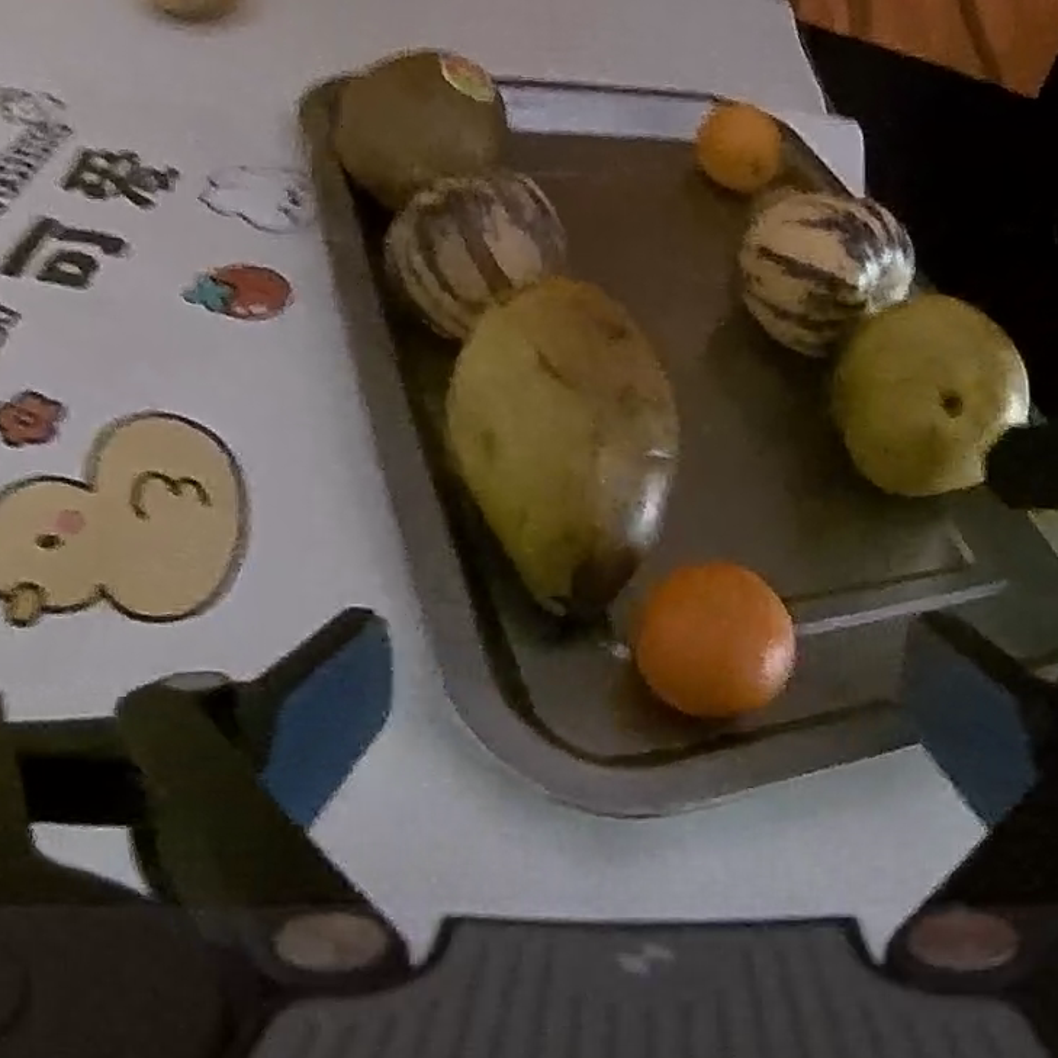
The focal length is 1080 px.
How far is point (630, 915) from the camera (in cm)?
18.2
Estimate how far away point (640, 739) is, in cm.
21.5
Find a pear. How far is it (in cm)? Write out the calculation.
Location: (931, 386)
Endpoints: (870, 480), (981, 312)
Size in pixels = sqrt((981 - 870)**2 + (480 - 312)**2) = 201 px
Actual size ~ 5.4 cm
Depth = focal length * actual size / size in pixels = 1080 * 5.4 / 201 = 29.0 cm
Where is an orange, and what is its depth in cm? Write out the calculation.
Location: (713, 629)
Endpoints: (634, 641), (796, 641)
Size in pixels = 796 - 634 = 162 px
Actual size ~ 3.3 cm
Depth = focal length * actual size / size in pixels = 1080 * 3.3 / 162 = 22.0 cm
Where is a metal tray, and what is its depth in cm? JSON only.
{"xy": [769, 491], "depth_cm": 28.7}
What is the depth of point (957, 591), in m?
0.272
